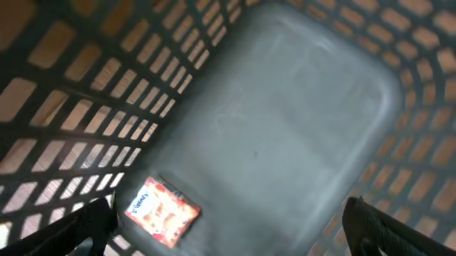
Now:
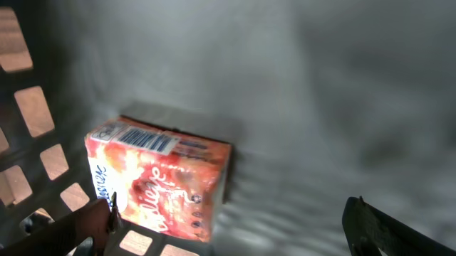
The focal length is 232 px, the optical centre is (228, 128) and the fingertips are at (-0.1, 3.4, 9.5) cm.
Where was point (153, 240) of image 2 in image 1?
[131, 246]
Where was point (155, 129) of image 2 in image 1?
[174, 188]
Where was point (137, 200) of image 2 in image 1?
[155, 213]
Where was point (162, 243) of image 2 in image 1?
[134, 249]
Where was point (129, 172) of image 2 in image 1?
[161, 199]
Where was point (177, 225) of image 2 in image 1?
[166, 232]
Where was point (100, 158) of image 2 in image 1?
[149, 188]
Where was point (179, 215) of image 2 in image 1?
[171, 227]
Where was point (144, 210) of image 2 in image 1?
[155, 220]
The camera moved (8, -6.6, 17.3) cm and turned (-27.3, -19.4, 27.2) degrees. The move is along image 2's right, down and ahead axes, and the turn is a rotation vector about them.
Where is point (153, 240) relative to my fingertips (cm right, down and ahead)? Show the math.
Match in image 1: (131, 246)
Lens distortion: small
With the camera's turn undone = (131, 246) rotated by (27.3, 19.4, -27.2) degrees = (249, 135)
Shift in y = 135 − 240 = -105 px
Pixels from centre = 135 − 128 = 7 px
Depth = (focal length × move down − pixels from centre × move ahead) / shift = (232 × (-6.6) − 7 × 17.3) / (-105) = (-1531.2 − 121.1) / (-105) = -1652.3 / (-105) = 15.7 cm
Right of the camera = (x − centre x) × depth / focal length = (153 − 228) × 15.7 / 232 = -5.1 cm
Down from the camera = (y − centre y) × depth / focal length = (240 − 128) × 15.7 / 232 = 7.6 cm
From the fingertips = (right, down, depth) − fingertips = (-5.1, 7.6, 15.7) − (-0.1, 3.4, 9.5) = (-5.0, 4.2, 6.2) cm
Between the fingers? no
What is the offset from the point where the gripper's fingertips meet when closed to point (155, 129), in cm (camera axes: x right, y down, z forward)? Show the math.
Match in image 1: (174, 188)
Lens distortion: small
With the camera's turn undone = (174, 188) rotated by (27.3, 19.4, -27.2) degrees = (259, 77)
Shift in x = 259 − 155 = 104 px
Pixels from centre = 259 − 228 = 31 px
Depth = (focal length × move right − pixels from centre × move ahead) / shift = (232 × 8 − 31 × 17.3) / 104 = (1856 − 536.3) / 104 = 1319.7 / 104 = 12.7 cm
Right of the camera = (x − centre x) × depth / focal length = (155 − 228) × 12.7 / 232 = -4.0 cm
Down from the camera = (y − centre y) × depth / focal length = (129 − 128) × 12.7 / 232 = 0.1 cm
From the fingertips = (right, down, depth) − fingertips = (-4.0, 0.1, 12.7) − (-0.1, 3.4, 9.5) = (-3.9, -3.3, 3.2) cm
Between the fingers? no
